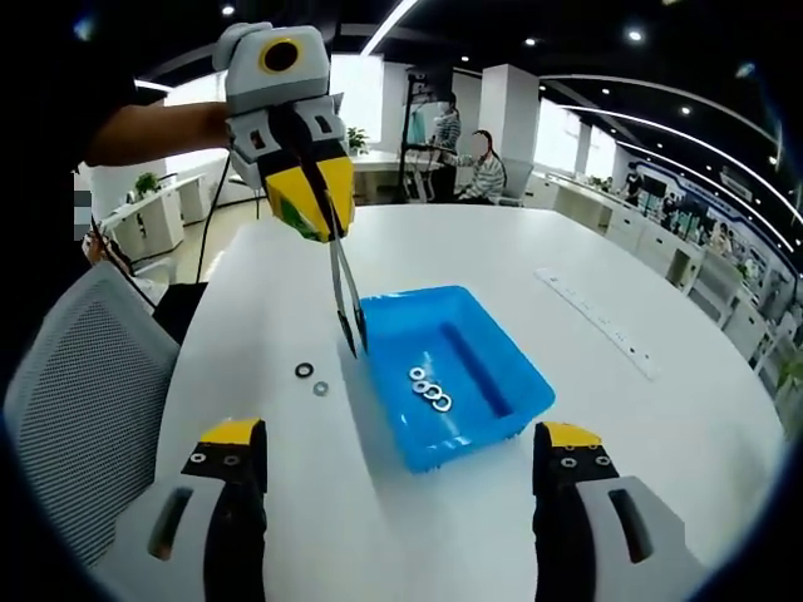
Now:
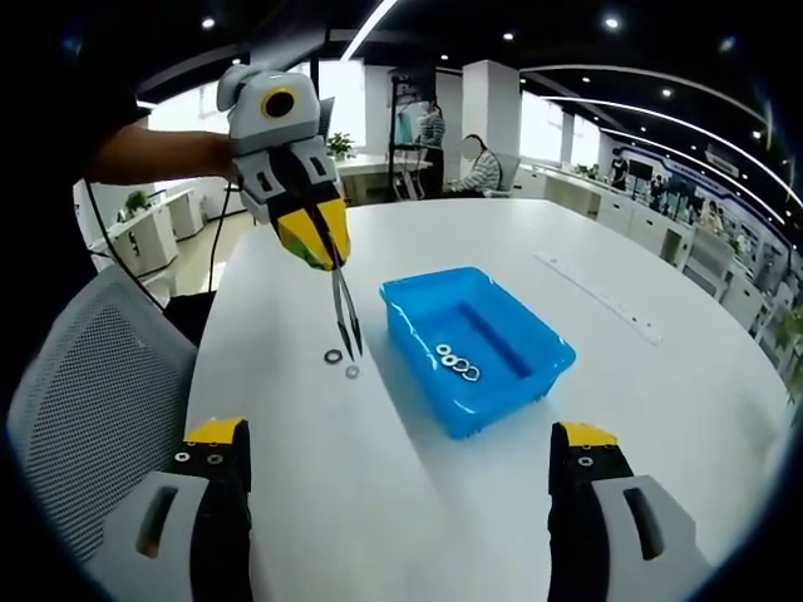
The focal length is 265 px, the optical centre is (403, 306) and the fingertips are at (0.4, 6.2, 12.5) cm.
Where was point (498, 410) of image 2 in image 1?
[464, 448]
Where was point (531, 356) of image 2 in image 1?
[510, 390]
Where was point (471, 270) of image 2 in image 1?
[458, 289]
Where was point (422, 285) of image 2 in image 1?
[405, 302]
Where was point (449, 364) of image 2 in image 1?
[420, 390]
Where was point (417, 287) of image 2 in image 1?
[400, 305]
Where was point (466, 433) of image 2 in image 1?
[425, 470]
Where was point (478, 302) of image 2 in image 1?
[463, 325]
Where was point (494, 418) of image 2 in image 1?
[458, 455]
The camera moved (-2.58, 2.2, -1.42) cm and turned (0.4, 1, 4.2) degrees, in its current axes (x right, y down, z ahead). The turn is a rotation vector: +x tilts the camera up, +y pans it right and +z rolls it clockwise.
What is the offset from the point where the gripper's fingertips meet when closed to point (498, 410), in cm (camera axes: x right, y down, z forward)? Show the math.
Match in image 1: (464, 448)
Lens distortion: too large to triangulate
Estimated depth ≈ 16.6 cm
Right of the camera ≈ 6.6 cm
Down from the camera ≈ 7.3 cm
From the fingertips = (right, down, depth) - fingertips = (6.6, 7.3, 16.6) - (0.4, 6.2, 12.5) = (6.2, 1.1, 4.1) cm
Between the fingers? no
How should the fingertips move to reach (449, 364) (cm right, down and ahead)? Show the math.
Match in image 1: (420, 390)
Lens distortion: small
Without the rotation = (420, 390) rotated by (-0.4, -1, -4.2) degrees = (422, 391)
Shift in x = 422 - 449 = -27 px
Pixels from centre = 422 - 403 = 19 px
Depth = (focal length · move right - pixels from centre · move ahead) / shift = (265 · (-2.58) - 19 · (-1.42)) / (-27) = (-683.7 - (-26.98)) / (-27) = -656.72 / (-27) = 24.3 cm
Right of the camera ≈ 4.4 cm
Down from the camera ≈ 5.5 cm
From the fingertips = (right, down, depth) - fingertips = (4.4, 5.5, 24.3) - (0.4, 6.2, 12.5) = (4.0, -0.7, 11.8) cm
Between the fingers? no
